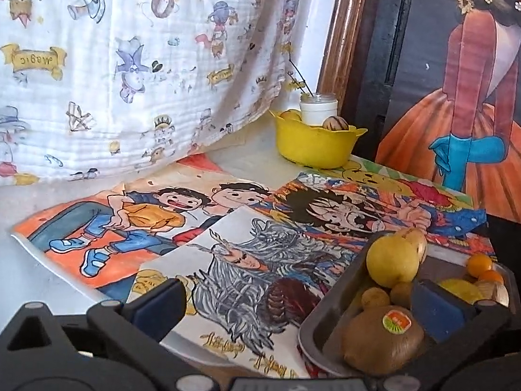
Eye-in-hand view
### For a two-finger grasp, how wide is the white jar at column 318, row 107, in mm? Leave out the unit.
78

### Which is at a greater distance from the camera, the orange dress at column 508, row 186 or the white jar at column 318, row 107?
orange dress

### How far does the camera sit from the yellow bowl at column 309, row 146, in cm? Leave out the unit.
72.7

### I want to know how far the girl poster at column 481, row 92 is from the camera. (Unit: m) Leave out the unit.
0.963

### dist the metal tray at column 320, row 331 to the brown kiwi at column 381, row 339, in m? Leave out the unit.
0.057

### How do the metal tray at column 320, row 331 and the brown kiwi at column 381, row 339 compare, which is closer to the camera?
brown kiwi

